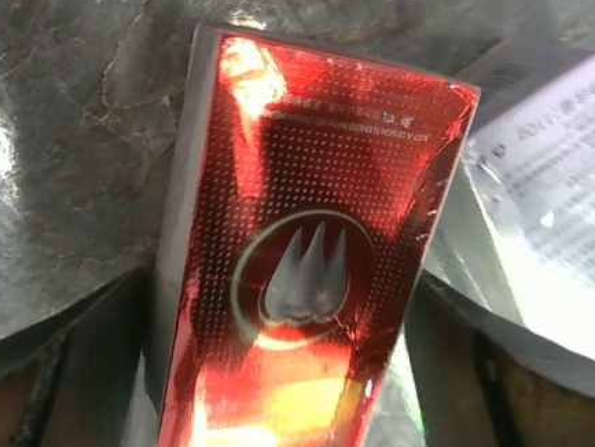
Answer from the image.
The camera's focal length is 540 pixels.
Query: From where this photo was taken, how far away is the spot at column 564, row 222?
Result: 13.9 centimetres
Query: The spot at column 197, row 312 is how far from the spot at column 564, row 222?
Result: 9.6 centimetres
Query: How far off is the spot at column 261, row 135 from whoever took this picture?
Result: 9.6 centimetres
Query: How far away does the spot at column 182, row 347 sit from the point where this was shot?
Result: 11.0 centimetres
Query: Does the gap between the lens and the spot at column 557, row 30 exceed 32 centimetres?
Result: No
